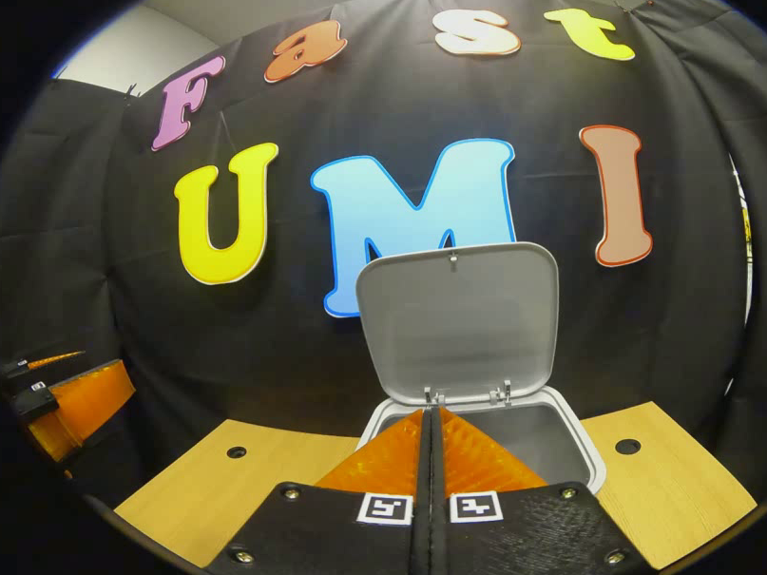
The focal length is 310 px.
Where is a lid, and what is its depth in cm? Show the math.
Pixel: (459, 302)
Edge pixels: (364, 334), (557, 315)
Apparent size = sqrt((557 - 364)^2 + (334 - 315)^2) = 194 px
Real size ≈ 18.6 cm
Depth = focal length * real size / apparent size = 310 * 18.6 / 194 = 29.7 cm
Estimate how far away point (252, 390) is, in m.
0.64
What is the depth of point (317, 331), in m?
0.56
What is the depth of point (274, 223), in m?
0.51
